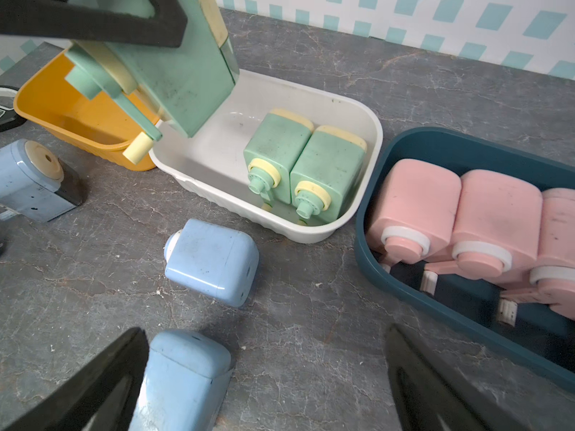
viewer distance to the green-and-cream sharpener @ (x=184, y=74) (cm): 13.7
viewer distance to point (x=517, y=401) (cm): 22.5
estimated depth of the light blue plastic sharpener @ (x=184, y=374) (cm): 16.0
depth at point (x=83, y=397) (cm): 6.3
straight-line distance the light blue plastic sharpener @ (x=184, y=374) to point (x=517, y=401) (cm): 27.0
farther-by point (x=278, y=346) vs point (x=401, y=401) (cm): 14.9
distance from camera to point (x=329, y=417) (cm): 21.7
